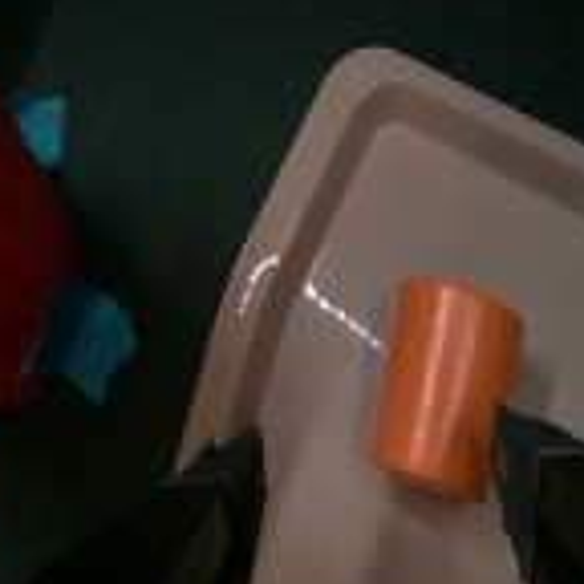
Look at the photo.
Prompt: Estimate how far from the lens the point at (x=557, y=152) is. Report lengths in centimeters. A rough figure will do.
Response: 20 cm.

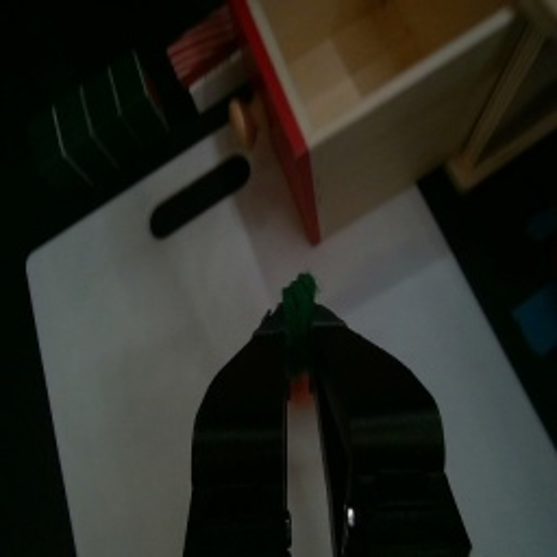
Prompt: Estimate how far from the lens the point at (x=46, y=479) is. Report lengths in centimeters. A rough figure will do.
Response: 21 cm.

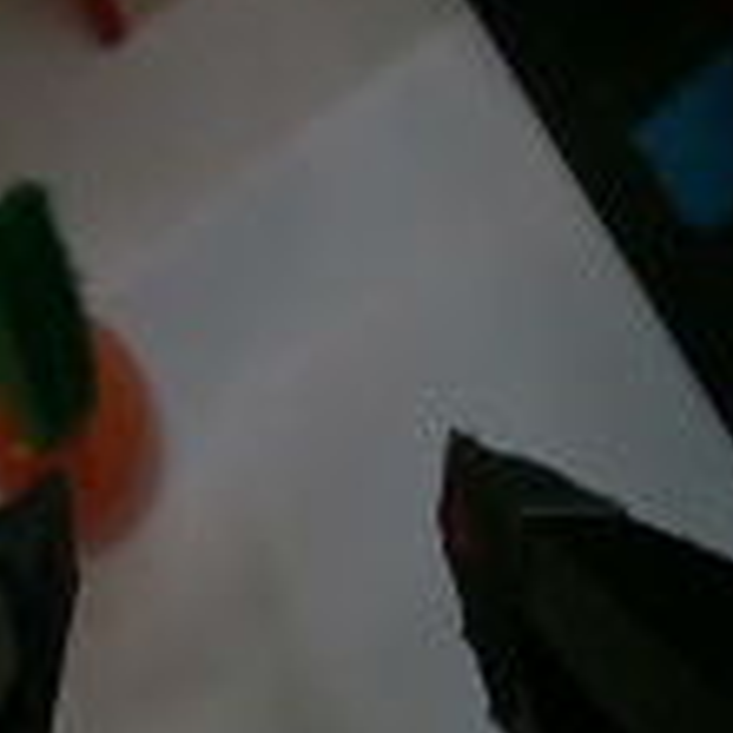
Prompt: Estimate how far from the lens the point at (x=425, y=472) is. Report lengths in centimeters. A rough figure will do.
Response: 23 cm.

